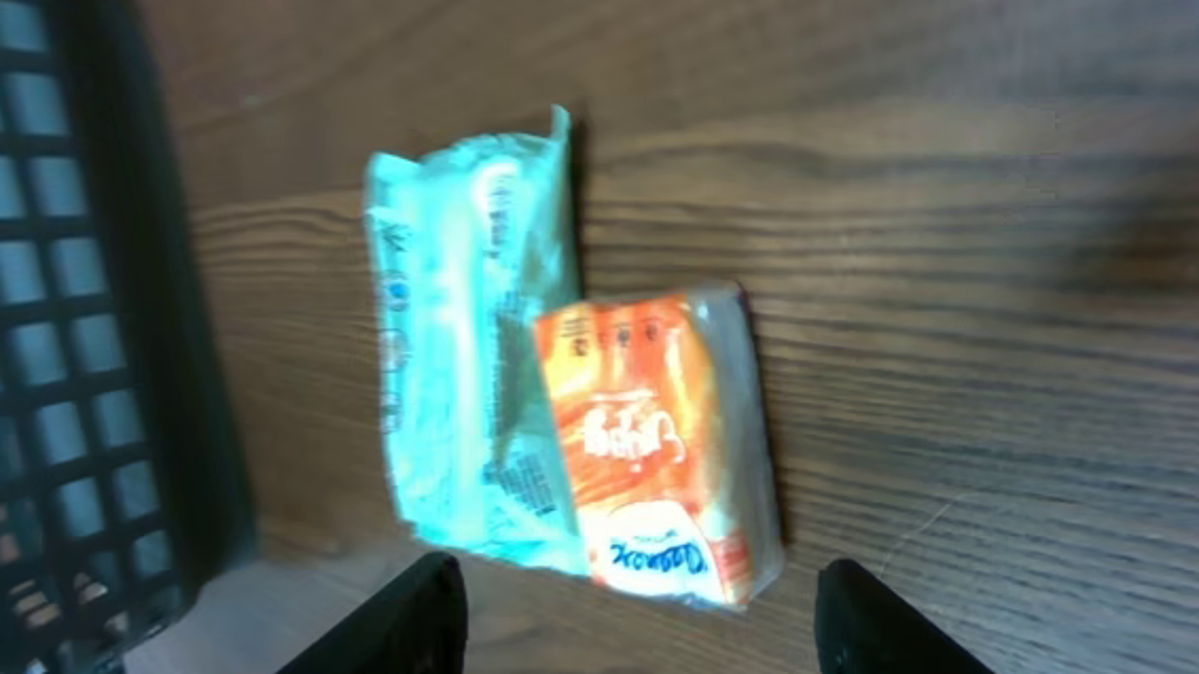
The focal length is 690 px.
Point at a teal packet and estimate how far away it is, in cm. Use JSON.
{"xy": [467, 206], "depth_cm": 19.1}
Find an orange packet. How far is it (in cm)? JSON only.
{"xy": [649, 361], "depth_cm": 15.8}
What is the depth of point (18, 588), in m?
0.292
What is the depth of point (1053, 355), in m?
0.134
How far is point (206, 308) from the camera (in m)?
0.361
